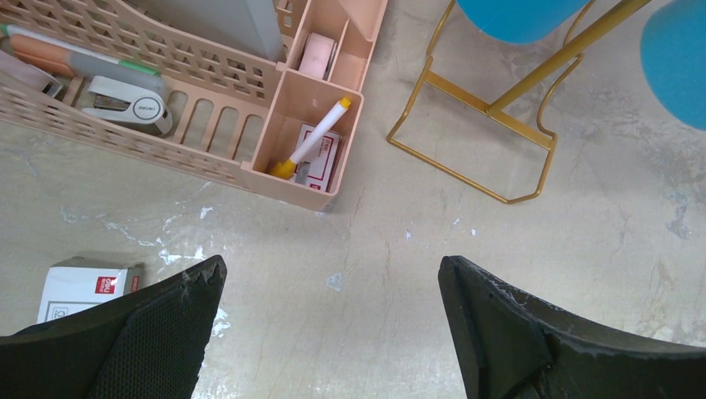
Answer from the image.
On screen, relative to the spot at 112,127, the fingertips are lower.
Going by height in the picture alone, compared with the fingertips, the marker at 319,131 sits higher.
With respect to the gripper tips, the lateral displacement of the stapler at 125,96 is 184 millimetres left.
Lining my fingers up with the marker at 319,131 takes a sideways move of 23 millimetres left.
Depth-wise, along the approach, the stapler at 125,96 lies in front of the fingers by 181 millimetres.
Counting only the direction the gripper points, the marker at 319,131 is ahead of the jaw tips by 155 millimetres.
